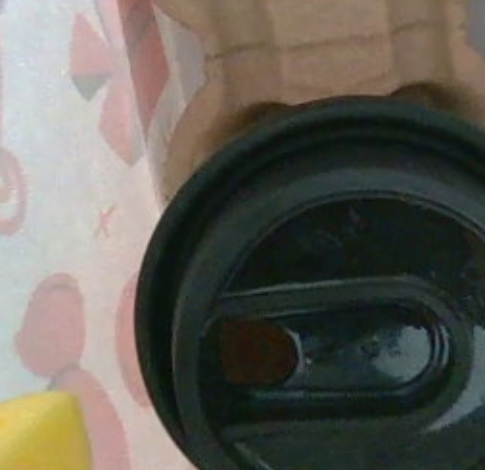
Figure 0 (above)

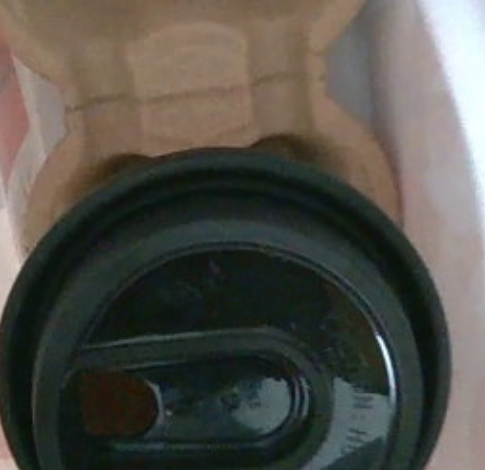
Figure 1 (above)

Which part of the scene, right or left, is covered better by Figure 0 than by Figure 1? left
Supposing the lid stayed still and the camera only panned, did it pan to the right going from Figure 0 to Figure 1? yes
